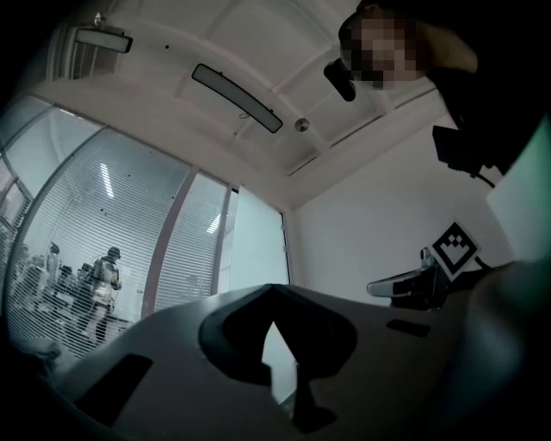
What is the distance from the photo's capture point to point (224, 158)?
163.5 cm

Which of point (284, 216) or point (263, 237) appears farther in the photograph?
point (284, 216)

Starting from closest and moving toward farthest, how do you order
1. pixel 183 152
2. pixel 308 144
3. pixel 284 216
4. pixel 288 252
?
pixel 183 152 < pixel 288 252 < pixel 284 216 < pixel 308 144

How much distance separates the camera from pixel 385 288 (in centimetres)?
23.5

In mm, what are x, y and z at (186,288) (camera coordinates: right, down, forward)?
(-640, 487, 760)

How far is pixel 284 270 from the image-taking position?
5.042ft

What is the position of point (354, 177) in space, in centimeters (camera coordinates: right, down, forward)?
(110.3, -61.0, 161.6)

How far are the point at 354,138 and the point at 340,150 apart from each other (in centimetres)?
34.6

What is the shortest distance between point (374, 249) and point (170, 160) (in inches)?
91.63

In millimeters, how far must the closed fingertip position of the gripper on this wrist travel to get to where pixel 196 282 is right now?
1024

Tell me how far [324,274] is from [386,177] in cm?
145.2

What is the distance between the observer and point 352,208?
4.961 ft

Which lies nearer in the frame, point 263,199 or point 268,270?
point 268,270

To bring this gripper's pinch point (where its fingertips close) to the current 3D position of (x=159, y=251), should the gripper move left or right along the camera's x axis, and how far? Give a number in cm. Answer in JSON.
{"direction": "left", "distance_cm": 82.3}

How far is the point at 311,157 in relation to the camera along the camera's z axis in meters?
2.617

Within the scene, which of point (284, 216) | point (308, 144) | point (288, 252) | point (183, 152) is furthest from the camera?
point (308, 144)

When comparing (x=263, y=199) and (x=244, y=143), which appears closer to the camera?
(x=263, y=199)

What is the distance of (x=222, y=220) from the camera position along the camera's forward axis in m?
1.221

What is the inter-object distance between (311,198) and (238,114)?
6.569 ft

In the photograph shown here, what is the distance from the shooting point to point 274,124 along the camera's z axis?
134.4 centimetres

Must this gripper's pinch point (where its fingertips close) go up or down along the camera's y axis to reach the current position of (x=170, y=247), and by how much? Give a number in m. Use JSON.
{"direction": "down", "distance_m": 0.149}

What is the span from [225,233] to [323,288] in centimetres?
130.3

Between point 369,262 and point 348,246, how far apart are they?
30.4cm

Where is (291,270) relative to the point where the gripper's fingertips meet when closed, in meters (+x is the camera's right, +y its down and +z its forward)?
(0.188, 0.584, 1.454)

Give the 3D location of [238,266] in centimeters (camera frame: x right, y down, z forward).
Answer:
(-34.9, 42.9, 113.7)

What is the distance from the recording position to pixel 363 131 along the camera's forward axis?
182.4 centimetres

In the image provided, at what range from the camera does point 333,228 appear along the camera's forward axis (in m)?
1.617
